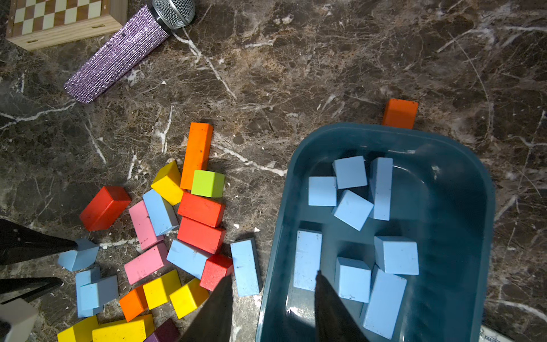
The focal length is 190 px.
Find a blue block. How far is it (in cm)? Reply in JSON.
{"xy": [244, 248], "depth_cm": 24.0}
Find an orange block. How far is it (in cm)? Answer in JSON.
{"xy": [196, 157], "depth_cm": 26.6}
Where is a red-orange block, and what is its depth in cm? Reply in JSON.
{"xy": [109, 203], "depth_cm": 27.1}
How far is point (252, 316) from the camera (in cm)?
24.4
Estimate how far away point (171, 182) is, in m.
0.261
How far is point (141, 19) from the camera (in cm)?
27.3
